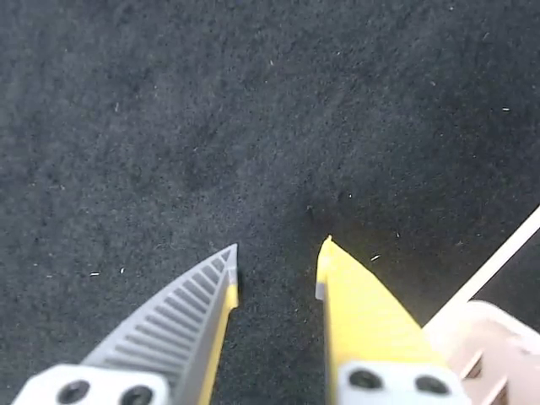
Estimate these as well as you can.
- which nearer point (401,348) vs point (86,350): Point (401,348).
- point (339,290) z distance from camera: 4.3 in.
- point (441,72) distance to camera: 6.2 in.
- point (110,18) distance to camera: 5.8 in.
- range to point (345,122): 6.3 in.
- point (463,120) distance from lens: 6.4 in.
